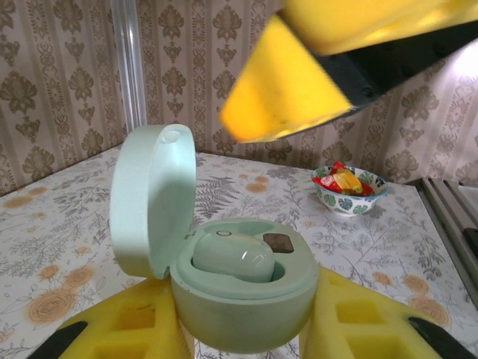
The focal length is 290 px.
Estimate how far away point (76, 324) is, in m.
0.060
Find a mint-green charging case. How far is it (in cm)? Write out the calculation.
Pixel: (236, 315)
Edge pixels: (116, 162), (296, 334)
Apparent size = √((296 − 116)² + (334 − 162)²) = 249 px
True size ≈ 5.6 cm
Depth = focal length × true size ÷ apparent size = 290 × 5.6 ÷ 249 = 6.5 cm
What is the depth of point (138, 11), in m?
0.696
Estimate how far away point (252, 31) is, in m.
0.633
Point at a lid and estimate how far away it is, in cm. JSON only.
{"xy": [140, 224], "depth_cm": 5.9}
